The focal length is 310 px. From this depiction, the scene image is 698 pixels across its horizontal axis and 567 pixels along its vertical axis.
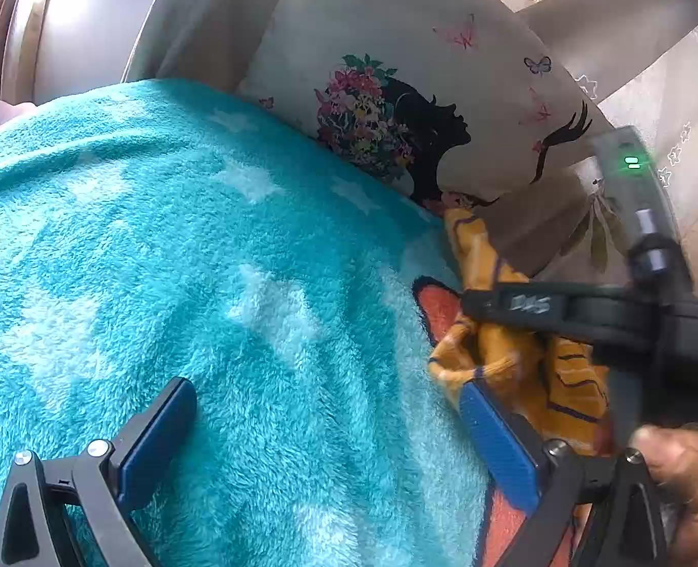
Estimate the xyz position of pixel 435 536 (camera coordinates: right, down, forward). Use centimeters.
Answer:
(4.4, 12.0, 11.0)

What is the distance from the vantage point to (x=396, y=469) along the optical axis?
127 millimetres

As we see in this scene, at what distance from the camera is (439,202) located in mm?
356

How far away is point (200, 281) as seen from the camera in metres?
0.14

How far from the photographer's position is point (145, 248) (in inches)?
5.27

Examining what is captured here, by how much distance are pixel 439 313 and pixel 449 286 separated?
4.7 cm

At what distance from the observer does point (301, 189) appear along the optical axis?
24.7cm

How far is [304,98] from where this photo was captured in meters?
0.29

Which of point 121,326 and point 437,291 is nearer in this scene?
point 121,326

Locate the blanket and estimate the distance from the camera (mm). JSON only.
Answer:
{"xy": [152, 233], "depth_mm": 141}

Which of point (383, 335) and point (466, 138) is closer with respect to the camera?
point (383, 335)

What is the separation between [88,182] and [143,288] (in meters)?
0.09

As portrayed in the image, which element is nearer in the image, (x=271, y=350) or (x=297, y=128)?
(x=271, y=350)

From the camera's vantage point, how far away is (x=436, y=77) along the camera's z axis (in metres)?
0.23

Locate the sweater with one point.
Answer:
[572,381]

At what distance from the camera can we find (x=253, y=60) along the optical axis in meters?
0.30

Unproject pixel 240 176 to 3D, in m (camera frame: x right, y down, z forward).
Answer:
(-0.080, -0.080, 0.214)

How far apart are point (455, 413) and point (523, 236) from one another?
0.34 meters

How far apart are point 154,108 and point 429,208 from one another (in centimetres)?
32.4
